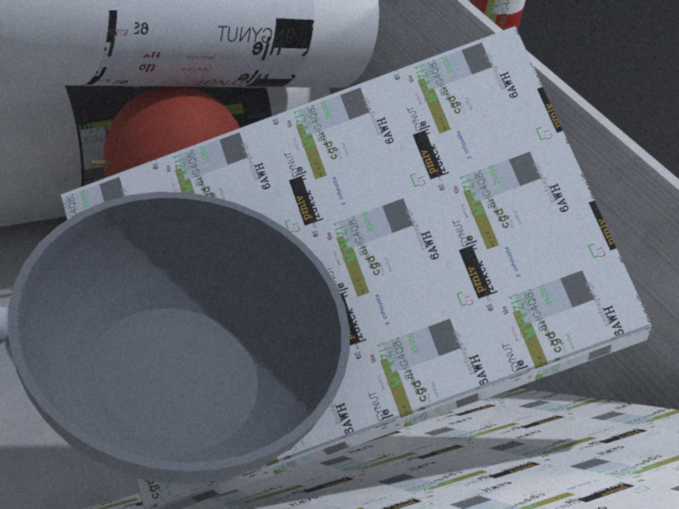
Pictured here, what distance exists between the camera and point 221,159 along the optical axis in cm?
46.4

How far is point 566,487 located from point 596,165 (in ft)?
0.62

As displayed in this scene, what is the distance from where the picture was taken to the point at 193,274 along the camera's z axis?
0.44 m

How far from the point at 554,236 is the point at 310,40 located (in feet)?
0.71

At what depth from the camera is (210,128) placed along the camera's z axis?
57.9cm

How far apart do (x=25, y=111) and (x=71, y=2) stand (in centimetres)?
11.4

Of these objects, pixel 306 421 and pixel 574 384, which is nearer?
pixel 306 421

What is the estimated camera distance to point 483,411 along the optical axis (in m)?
0.53

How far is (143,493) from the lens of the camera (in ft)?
1.39

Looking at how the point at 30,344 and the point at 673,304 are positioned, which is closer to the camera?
the point at 30,344

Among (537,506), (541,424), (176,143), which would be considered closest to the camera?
(537,506)

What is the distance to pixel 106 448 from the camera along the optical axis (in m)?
0.36

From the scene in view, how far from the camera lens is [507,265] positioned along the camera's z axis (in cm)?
43.2

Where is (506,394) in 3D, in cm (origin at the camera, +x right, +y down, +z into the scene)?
(7.9, 6.6, 55.6)

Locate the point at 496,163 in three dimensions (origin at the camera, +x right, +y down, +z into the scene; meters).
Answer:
(0.059, -0.035, 0.446)

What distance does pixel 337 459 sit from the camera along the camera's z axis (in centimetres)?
48.3

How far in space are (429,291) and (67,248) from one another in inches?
5.16
